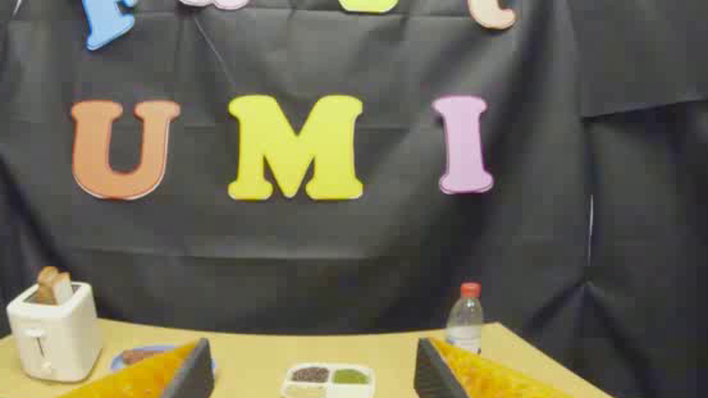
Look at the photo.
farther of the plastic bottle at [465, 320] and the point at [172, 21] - The point at [172, 21]
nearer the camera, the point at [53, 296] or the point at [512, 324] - The point at [53, 296]
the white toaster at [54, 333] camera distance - 486 millimeters
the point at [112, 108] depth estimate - 936 millimeters
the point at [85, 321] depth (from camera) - 585 millimeters
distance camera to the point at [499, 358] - 744 millimeters
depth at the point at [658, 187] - 831 millimeters
